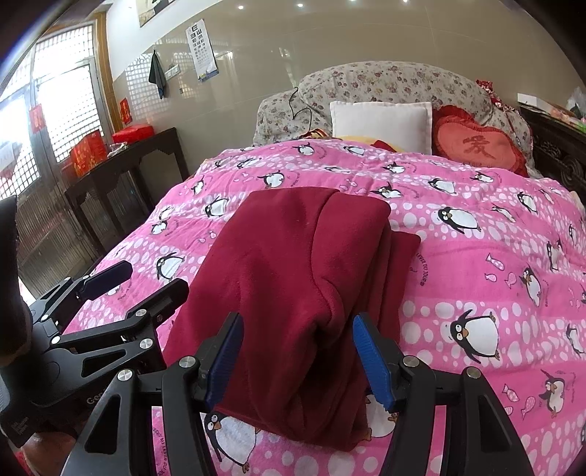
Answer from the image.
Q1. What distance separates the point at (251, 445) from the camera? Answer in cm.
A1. 12.4 cm

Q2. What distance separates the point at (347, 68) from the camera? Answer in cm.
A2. 69.3 cm

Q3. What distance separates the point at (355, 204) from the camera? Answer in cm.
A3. 21.6 cm

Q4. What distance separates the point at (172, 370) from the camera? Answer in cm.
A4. 6.6 cm

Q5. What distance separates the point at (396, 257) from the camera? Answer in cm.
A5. 20.2 cm

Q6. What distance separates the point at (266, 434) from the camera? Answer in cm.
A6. 13.0 cm

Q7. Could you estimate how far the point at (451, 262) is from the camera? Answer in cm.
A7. 19.0 cm

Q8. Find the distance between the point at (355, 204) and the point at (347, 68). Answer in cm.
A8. 92.1 cm

